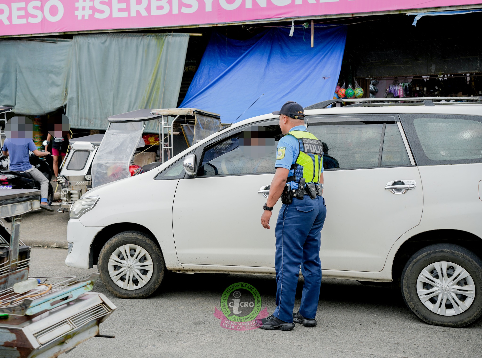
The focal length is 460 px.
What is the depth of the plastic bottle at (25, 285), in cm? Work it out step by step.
Opposite edges: (13, 290), (38, 280)
True span ~ 16.1 cm
Apparent span = sqrt((38 - 13)**2 + (290 - 280)**2) = 27 px
Distance = focal length * true span / apparent span = 460 * 16.1 / 27 = 274.3 cm
